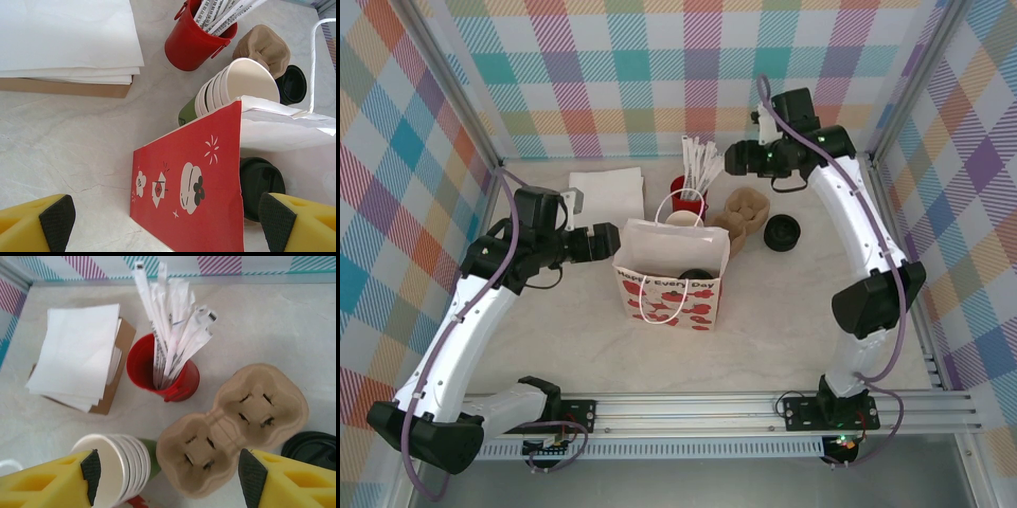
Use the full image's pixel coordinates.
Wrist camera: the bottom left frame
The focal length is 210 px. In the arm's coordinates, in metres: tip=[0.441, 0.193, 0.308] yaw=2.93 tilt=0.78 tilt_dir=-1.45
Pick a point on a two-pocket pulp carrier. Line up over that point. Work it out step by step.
Two-pocket pulp carrier: at (231, 424)
Going straight down, the gripper lands at: (216, 446)
Gap right in the image ~ 0.024 m
Gap up in the image ~ 0.030 m
Image right, in the arm's axes = (cos(yaw), sin(yaw)) = (cos(2.93), sin(2.93)) = (-0.978, 0.210)
Image up, in the arm's axes = (-sin(yaw), cos(yaw)) = (-0.210, -0.978)
Move = gap right * image right + gap up * image up = 0.024 * (-0.978, 0.210) + 0.030 * (-0.210, -0.978) = (-0.030, -0.024) m
Goal = tip + move = (0.441, 0.193) + (-0.030, -0.024) = (0.411, 0.169) m
Length of the move = sqrt((-0.030)**2 + (-0.024)**2) = 0.038 m
Already lined up (within 0.02 m)? 0.038 >= 0.02, so no
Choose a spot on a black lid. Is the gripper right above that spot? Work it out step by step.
Black lid: at (313, 445)
Going straight down, the gripper lands at: (216, 446)
Gap right in the image ~ 0.125 m
Gap up in the image ~ 0.001 m
Image right, in the arm's axes = (cos(yaw), sin(yaw)) = (cos(2.93), sin(2.93)) = (-0.978, 0.210)
Image up, in the arm's axes = (-sin(yaw), cos(yaw)) = (-0.210, -0.978)
Move = gap right * image right + gap up * image up = 0.125 * (-0.978, 0.210) + 0.001 * (-0.210, -0.978) = (-0.122, 0.025) m
Goal = tip + move = (0.441, 0.193) + (-0.122, 0.025) = (0.319, 0.218) m
Length of the move = sqrt((-0.122)**2 + 0.025**2) = 0.125 m
Lined up (within 0.02 m)? 0.125 >= 0.02, so no
